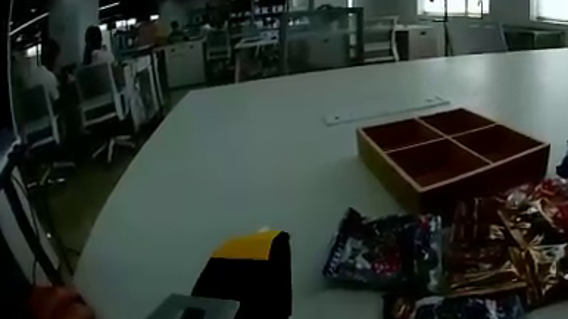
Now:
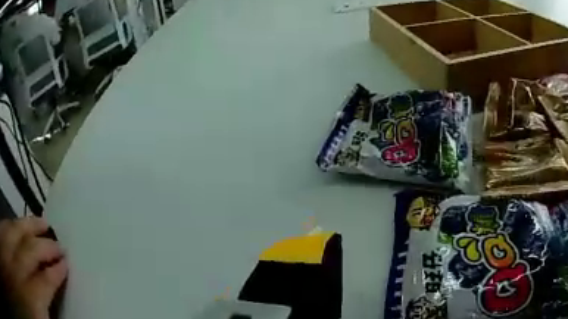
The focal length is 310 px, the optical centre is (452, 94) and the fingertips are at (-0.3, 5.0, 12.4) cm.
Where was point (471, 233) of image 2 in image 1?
out of view
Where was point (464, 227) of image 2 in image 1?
[432, 318]
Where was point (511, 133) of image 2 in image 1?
[474, 243]
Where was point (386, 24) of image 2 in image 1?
[370, 148]
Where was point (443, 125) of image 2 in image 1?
[418, 243]
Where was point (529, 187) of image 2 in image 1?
[483, 288]
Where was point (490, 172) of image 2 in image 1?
[453, 278]
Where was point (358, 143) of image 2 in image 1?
[353, 257]
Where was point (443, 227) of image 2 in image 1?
out of view
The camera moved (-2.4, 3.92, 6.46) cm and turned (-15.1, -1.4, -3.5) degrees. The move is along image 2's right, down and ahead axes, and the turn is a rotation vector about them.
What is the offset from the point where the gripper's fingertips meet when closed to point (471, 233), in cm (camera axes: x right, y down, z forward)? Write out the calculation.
In image 1: out of view, so can't triangulate
Depth by eye ≈ 14.3 cm
Right of the camera ≈ 1.0 cm
Down from the camera ≈ 7.0 cm
From the fingertips = (right, down, depth) - fingertips = (1.0, 7.0, 14.3) - (-0.3, 5.0, 12.4) = (1.3, 2.0, 1.9) cm
Between the fingers? no
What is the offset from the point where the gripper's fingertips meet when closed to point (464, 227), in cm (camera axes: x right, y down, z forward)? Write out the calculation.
In image 1: (432, 318)
Lens distortion: too large to triangulate
Depth by eye ≈ 14.7 cm
Right of the camera ≈ 0.6 cm
Down from the camera ≈ 6.7 cm
From the fingertips = (right, down, depth) - fingertips = (0.6, 6.7, 14.7) - (-0.3, 5.0, 12.4) = (0.9, 1.7, 2.3) cm
Between the fingers? no
